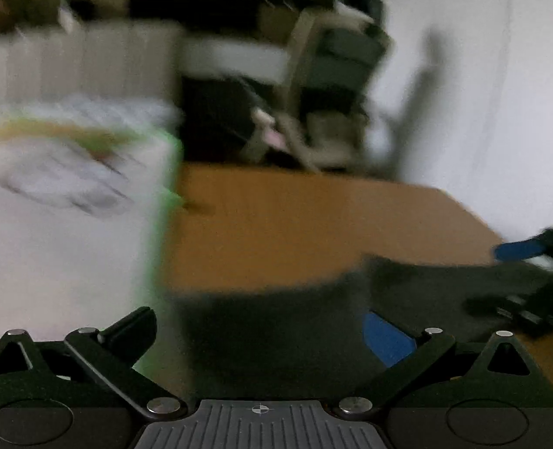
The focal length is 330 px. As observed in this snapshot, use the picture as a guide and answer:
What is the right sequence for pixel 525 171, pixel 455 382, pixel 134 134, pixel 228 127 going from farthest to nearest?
pixel 228 127 > pixel 525 171 > pixel 134 134 > pixel 455 382

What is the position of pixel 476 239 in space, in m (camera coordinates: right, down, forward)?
(0.326, 0.022, 0.457)

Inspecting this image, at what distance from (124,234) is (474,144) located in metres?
1.045

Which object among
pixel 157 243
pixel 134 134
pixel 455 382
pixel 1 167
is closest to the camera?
pixel 455 382

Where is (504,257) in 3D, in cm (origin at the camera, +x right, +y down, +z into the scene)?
(24.4, 3.4, 28.5)

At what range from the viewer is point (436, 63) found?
3.392ft

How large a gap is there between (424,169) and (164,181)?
1.045m

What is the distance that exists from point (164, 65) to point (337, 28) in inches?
27.15

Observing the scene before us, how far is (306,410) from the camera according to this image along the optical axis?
60 mm

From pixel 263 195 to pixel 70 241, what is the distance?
0.874ft

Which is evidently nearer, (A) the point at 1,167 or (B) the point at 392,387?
(B) the point at 392,387

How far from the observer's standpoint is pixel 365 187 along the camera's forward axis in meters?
0.558

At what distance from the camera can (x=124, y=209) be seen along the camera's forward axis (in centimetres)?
35.1

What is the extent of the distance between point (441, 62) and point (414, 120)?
27.6cm

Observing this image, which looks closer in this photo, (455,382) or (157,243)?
(455,382)

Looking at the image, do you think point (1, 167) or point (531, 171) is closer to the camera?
point (1, 167)

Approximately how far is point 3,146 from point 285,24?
1589 mm

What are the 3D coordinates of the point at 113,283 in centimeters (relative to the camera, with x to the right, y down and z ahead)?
(-13.5, 4.9, 24.3)

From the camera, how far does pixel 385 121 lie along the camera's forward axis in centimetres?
140.1

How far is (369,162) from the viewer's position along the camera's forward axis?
1.555 meters

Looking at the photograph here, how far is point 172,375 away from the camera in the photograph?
184 millimetres

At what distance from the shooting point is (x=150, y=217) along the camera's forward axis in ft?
1.142

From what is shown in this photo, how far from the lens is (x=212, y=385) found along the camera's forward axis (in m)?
0.183
